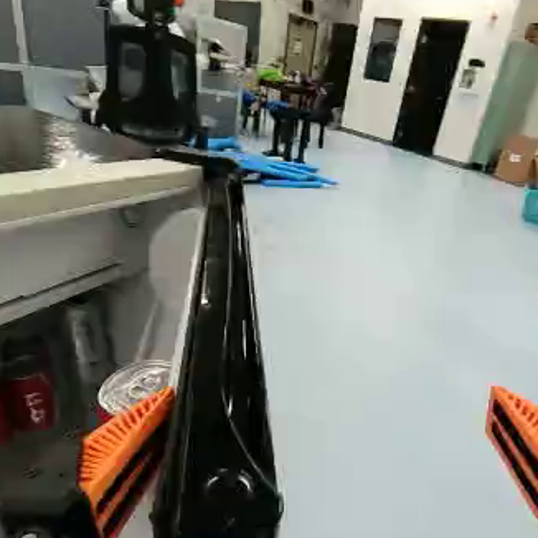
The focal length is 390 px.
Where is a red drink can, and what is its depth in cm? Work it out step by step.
Position in the image: (28, 388)
Edge pixels: (21, 353), (38, 429)
Span in the image = sqrt((38 - 21)^2 + (429 - 353)^2) = 78 px
Actual span: about 11.4 cm
Depth = focal length * actual span / span in the image = 390 * 11.4 / 78 = 57.0 cm
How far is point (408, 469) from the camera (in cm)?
109.3
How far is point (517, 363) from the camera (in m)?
1.697
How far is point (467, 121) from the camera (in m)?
6.051
